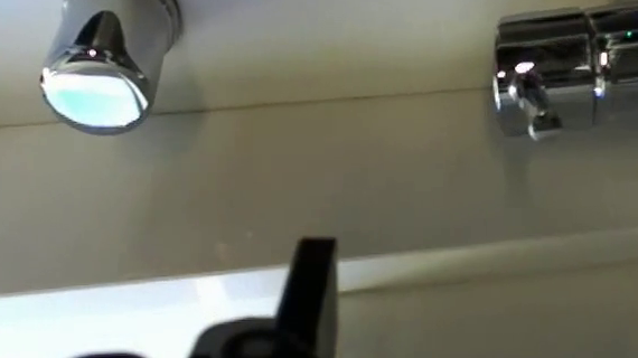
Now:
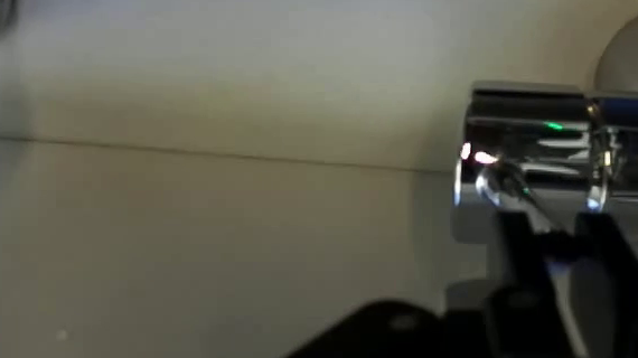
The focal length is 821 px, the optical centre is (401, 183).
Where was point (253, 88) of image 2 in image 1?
[350, 47]
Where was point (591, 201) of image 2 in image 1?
[597, 90]
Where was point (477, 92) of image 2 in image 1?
[502, 25]
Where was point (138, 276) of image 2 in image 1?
[291, 192]
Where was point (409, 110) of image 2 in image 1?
[469, 42]
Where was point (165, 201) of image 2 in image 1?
[301, 139]
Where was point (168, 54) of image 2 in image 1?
[286, 33]
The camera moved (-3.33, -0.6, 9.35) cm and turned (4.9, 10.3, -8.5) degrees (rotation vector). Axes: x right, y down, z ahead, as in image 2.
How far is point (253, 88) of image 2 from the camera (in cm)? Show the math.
Same point in image 1: (350, 47)
Lens distortion: small
Without the rotation = (350, 47) rotated by (-4.9, -10.3, 8.5) degrees = (216, 99)
Disparity in x = 216 - 253 = -37 px
Pixels from centre = 216 - 401 = -185 px
Depth = (focal length × move right - pixels from centre × move ahead) / disparity = (821 × (-3.33) - (-185) × 9.35) / (-37) = (-2733.93 - (-1729.75)) / (-37) = -1004.18 / (-37) = 27.1 cm
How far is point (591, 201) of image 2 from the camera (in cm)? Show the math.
Same point in image 1: (597, 90)
Lens distortion: small
Without the rotation = (597, 90) rotated by (-4.9, -10.3, 8.5) degrees = (452, 180)
Disparity in x = 452 - 591 = -139 px
Pixels from centre = 452 - 401 = 51 px
Depth = (focal length × move right - pixels from centre × move ahead) / disparity = (821 × (-3.33) - 51 × 9.35) / (-139) = (-2733.93 - 476.85) / (-139) = -3210.78 / (-139) = 23.1 cm
